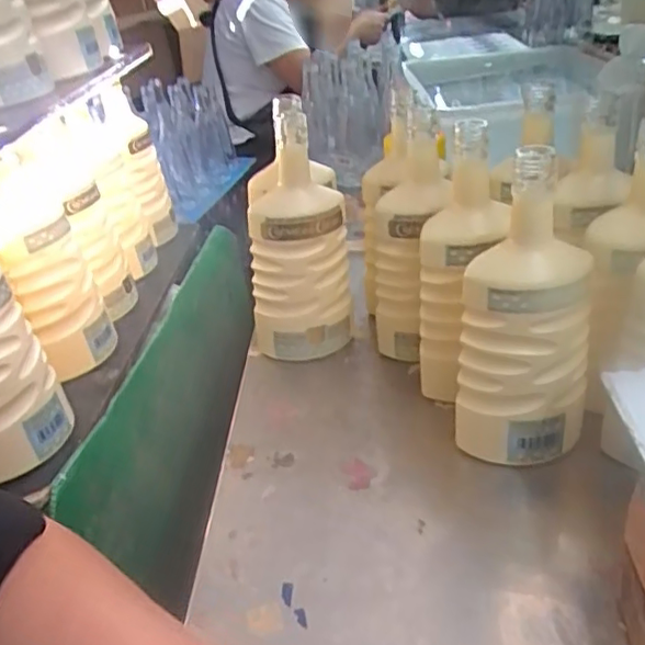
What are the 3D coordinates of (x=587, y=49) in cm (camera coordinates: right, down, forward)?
(47.3, -48.7, 116.9)

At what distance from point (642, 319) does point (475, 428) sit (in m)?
0.16

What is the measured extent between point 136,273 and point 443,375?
0.44 m

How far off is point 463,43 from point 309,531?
1.12 metres

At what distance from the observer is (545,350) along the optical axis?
1.617ft

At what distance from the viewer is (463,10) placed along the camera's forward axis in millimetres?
1566

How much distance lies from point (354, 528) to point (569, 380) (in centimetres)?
20.5

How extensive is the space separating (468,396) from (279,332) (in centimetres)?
23.1

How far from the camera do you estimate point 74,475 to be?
2.039 ft

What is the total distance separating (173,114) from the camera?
126.5 cm

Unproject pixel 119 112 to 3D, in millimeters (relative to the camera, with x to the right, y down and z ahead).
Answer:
(-264, -273, 851)

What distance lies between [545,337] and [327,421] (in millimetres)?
226

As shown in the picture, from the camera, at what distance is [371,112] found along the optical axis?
1.11 metres

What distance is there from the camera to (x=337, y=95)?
1.08 metres

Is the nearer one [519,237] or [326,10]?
[519,237]

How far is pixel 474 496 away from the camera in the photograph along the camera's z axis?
536 mm

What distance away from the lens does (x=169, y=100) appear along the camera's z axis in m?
1.28

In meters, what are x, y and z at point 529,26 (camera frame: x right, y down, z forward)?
(0.410, -0.586, 1.297)

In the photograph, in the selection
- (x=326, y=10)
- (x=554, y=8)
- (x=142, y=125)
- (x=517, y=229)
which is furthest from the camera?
(x=326, y=10)

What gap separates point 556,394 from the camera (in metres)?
0.52

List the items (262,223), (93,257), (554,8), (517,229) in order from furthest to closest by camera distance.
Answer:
(554,8)
(93,257)
(262,223)
(517,229)

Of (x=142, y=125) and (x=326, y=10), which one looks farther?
(x=326, y=10)

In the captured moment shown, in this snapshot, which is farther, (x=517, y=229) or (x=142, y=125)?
(x=142, y=125)
